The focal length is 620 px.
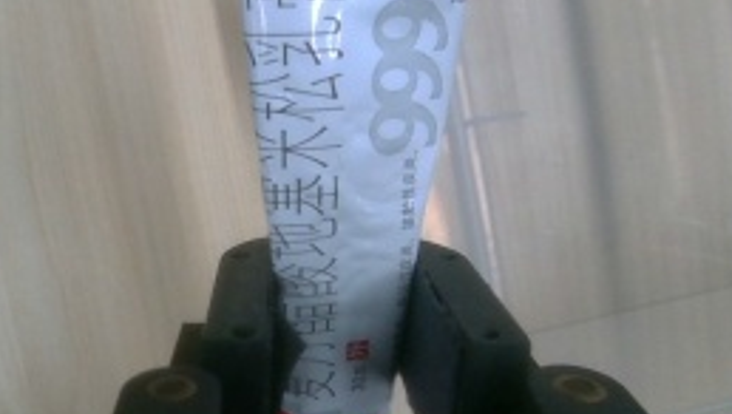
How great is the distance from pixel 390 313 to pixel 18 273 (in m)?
0.203

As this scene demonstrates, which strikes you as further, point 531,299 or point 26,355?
point 531,299

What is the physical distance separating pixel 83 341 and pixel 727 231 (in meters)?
0.288

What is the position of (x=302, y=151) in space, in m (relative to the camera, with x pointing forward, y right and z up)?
(0.076, -0.008, 0.007)

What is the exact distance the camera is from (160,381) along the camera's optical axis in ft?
0.220

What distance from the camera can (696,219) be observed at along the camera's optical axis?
298 millimetres

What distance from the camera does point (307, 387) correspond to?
0.302 ft

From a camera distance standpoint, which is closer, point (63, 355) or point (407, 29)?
point (407, 29)

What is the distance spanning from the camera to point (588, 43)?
279 mm

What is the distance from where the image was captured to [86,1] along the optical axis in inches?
9.13

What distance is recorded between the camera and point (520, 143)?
276mm

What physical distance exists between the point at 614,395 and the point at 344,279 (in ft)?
0.116

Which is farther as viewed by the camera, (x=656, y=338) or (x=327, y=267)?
(x=656, y=338)

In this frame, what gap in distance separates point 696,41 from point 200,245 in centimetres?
22.9

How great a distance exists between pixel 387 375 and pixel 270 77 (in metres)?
0.050

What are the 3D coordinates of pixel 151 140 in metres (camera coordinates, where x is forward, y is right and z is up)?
(0.241, -0.086, 0.027)

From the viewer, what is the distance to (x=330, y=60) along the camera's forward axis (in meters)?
0.071

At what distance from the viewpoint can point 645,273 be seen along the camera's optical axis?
0.295 metres

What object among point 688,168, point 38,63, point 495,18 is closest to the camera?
point 38,63

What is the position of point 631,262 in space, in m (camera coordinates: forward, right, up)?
(0.293, 0.117, -0.025)

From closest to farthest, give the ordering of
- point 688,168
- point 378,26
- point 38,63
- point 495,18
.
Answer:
point 378,26 < point 38,63 < point 495,18 < point 688,168

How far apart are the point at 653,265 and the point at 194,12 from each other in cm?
22.8

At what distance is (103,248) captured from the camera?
0.786 ft
